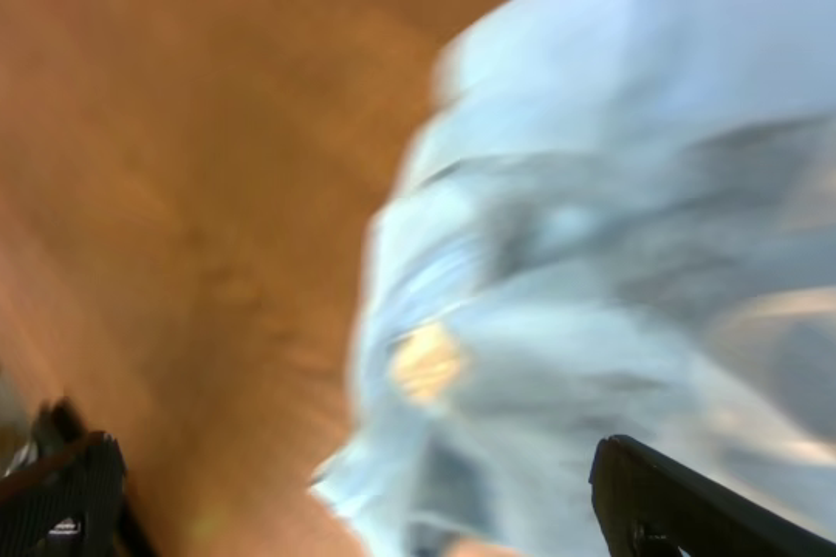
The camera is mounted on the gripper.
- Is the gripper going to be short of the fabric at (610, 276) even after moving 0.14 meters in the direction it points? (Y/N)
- N
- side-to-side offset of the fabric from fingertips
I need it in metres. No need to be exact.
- 0.10 meters to the right
